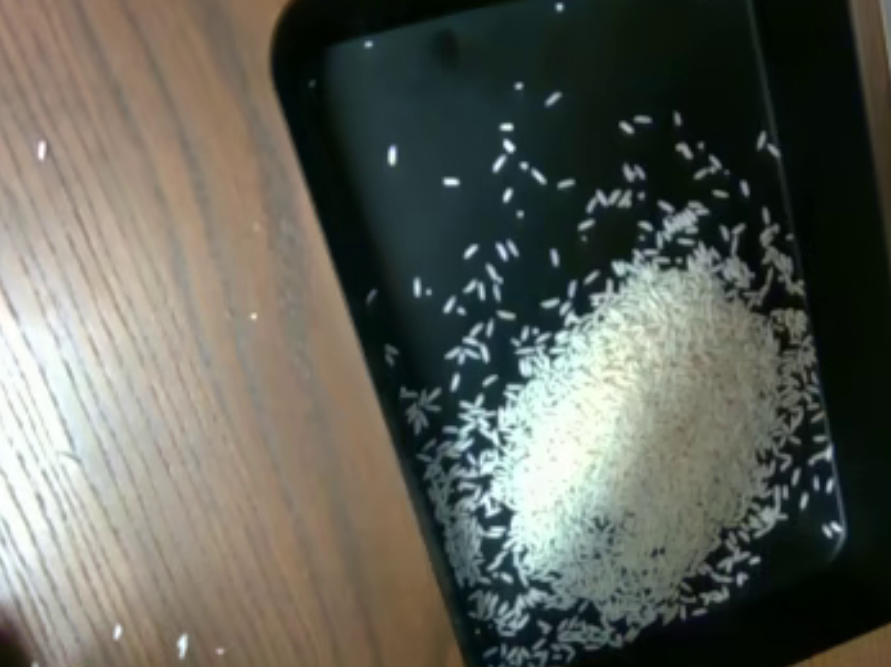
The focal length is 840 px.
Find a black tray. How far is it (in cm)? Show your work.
Pixel: (412, 44)
Edges: (378, 390), (878, 226)
Span in pixels = √((878 − 378)² + (390 − 226)²) = 526 px
Physical span ≈ 18.9 cm
Distance = focal length × physical span / span in pixels = 840 × 18.9 / 526 = 30.2 cm
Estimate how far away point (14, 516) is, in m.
0.28
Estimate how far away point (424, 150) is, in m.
0.28
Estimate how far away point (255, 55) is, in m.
0.27
